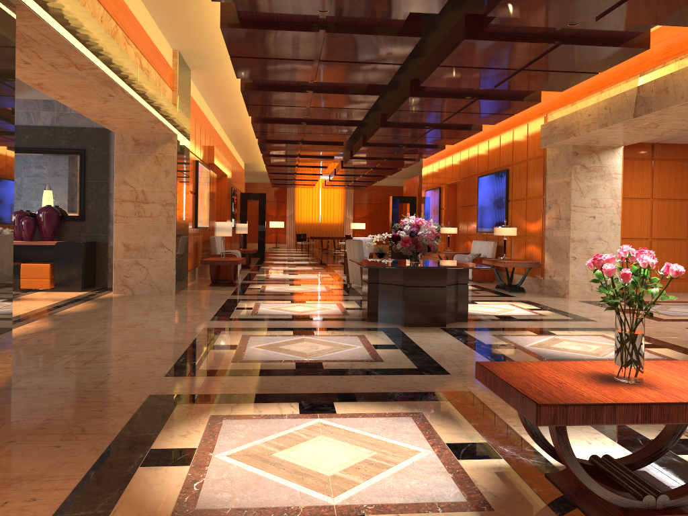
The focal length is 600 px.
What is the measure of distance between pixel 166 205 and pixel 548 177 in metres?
7.12

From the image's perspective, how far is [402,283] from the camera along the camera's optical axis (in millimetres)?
7350

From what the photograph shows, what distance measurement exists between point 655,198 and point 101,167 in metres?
10.8

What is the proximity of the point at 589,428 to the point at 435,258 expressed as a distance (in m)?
16.6

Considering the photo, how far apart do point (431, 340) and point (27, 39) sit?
4.75 metres

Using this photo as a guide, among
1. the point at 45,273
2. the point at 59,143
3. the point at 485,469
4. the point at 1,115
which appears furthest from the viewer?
the point at 59,143

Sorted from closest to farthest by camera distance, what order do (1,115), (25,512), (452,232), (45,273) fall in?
(25,512) → (1,115) → (45,273) → (452,232)

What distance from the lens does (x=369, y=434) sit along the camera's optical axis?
343 cm

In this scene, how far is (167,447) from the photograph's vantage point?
3166 mm

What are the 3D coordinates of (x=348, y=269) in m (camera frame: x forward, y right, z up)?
(12.22, 0.09, -0.73)

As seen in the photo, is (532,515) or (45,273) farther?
(45,273)

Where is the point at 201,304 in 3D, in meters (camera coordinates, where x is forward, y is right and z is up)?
(9.04, -2.17, -1.06)

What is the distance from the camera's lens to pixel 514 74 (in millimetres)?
8036

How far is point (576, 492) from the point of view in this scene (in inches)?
106

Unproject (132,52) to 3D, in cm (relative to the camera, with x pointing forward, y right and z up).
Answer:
(752, -267, 229)

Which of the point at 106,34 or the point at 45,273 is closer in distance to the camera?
the point at 106,34

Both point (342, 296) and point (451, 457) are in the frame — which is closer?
point (451, 457)

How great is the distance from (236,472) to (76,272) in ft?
27.9

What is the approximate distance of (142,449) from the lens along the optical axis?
3141mm

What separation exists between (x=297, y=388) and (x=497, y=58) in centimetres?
488

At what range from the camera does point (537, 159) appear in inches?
468

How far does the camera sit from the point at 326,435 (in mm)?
3402

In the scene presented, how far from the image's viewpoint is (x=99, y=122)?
9.09m
